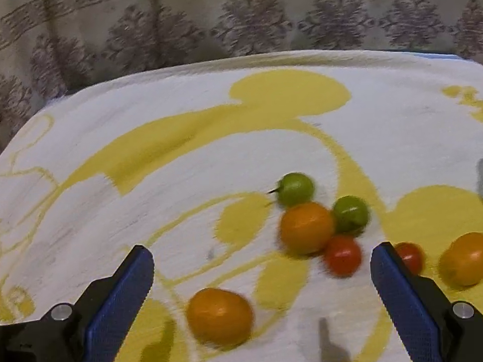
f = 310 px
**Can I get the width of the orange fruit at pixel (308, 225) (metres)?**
0.038 m.

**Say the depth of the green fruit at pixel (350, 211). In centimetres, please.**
21.2 cm.

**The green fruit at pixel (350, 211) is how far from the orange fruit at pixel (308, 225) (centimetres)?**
3.5 cm.

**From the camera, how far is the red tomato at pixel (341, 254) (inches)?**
7.5 in.

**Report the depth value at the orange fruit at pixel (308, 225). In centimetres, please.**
19.9 cm.

